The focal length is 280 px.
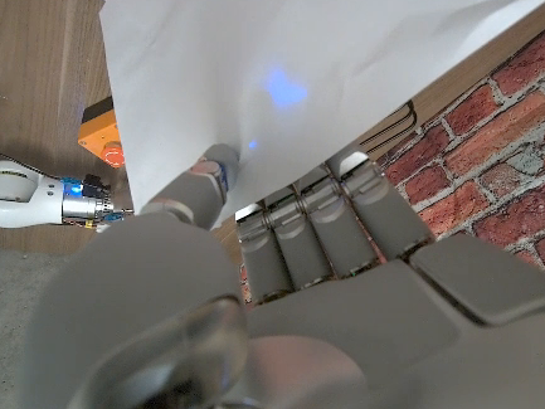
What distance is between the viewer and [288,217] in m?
0.12

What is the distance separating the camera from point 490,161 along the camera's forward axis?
492 millimetres

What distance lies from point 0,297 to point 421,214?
961 mm

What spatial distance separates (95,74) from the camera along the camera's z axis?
1.284 feet

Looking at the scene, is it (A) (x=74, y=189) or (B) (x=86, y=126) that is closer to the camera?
(B) (x=86, y=126)

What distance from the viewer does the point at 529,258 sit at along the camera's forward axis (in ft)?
1.41

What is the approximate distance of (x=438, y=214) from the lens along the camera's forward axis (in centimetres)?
55.1

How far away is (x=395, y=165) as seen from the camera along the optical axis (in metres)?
0.65

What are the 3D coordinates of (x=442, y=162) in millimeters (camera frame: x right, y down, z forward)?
(346, -77, 561)

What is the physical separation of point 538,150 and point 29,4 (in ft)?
2.34

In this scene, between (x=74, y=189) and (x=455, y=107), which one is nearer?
(x=74, y=189)

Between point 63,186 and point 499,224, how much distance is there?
2.360 feet

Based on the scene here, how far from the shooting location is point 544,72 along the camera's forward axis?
461 mm

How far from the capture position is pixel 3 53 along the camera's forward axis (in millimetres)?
354

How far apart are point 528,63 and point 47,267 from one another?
112.4 cm

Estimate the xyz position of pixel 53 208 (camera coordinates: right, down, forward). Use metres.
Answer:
(-0.337, 0.006, 0.444)

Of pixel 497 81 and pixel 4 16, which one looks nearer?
pixel 4 16

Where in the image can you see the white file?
(276,68)
